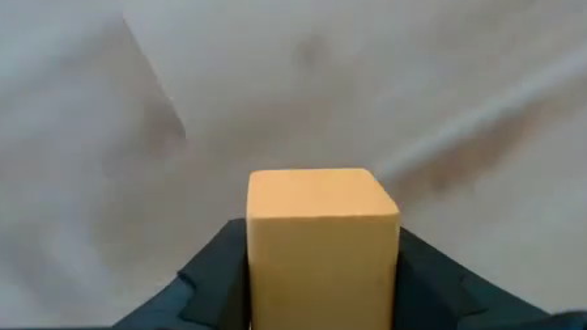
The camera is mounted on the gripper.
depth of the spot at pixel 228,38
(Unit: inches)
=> around 5.7 inches
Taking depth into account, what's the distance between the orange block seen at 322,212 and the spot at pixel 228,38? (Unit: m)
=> around 0.086 meters
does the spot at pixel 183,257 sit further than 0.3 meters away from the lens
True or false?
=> false
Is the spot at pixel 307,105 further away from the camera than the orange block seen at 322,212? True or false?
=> true
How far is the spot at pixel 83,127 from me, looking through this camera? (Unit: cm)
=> around 13.8 centimeters
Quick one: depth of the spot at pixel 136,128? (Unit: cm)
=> around 14.1 centimeters
